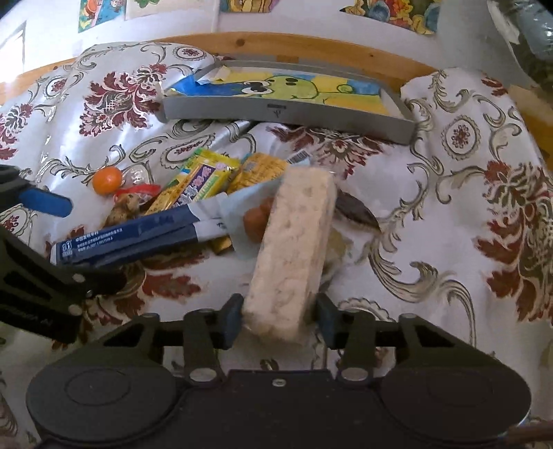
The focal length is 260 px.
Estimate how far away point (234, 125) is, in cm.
30.7
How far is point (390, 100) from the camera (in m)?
0.387
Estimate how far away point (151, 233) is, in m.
0.189
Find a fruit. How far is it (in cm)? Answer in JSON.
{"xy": [106, 180], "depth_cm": 23.6}
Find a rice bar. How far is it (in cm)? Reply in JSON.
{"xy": [290, 259], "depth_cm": 13.5}
